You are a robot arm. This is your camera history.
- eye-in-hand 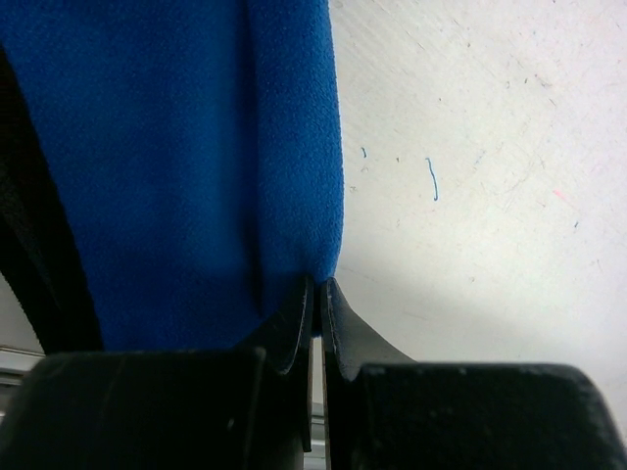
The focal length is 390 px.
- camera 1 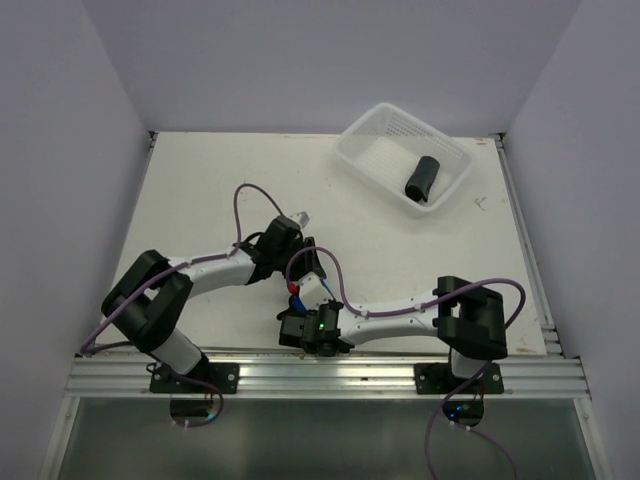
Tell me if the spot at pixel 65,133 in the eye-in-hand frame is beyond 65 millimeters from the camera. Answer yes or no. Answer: yes
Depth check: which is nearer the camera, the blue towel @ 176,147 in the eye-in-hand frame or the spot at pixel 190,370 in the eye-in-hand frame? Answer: the spot at pixel 190,370 in the eye-in-hand frame
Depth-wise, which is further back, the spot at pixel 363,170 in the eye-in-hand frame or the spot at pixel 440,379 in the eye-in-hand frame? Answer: the spot at pixel 363,170 in the eye-in-hand frame
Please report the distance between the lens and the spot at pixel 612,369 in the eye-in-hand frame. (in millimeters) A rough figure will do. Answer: roughly 346 millimeters
